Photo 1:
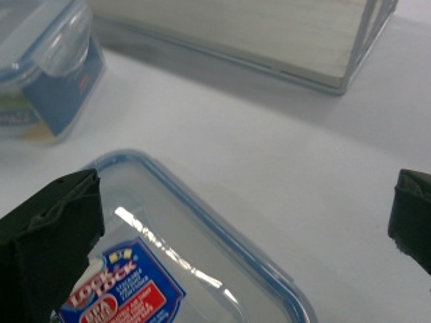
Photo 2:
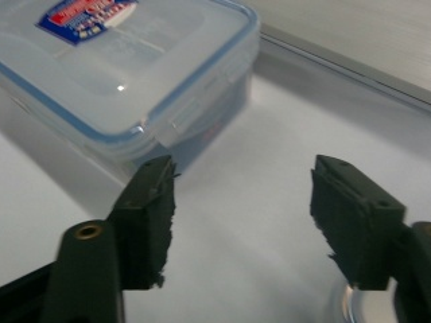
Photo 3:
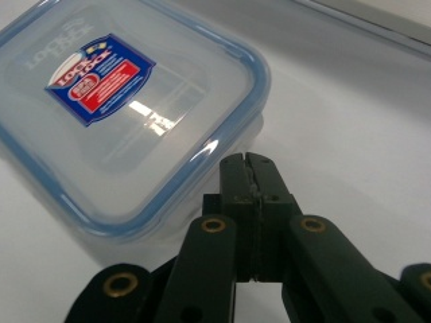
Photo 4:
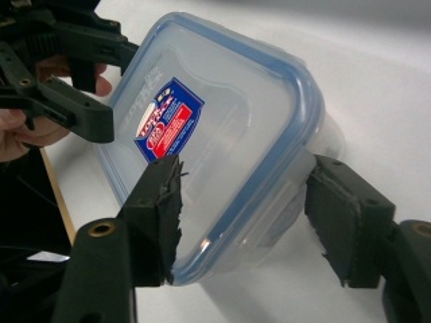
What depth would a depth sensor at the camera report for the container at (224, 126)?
approximately 3.6 inches
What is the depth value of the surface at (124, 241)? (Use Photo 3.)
approximately 5.0 inches
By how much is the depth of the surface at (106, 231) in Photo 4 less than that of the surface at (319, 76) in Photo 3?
4.0 inches
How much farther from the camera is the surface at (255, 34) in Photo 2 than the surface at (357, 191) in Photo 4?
3.5 inches
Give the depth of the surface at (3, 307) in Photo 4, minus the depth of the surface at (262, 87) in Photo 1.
-7.9 inches
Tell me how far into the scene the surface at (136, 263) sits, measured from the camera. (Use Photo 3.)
approximately 4.9 inches
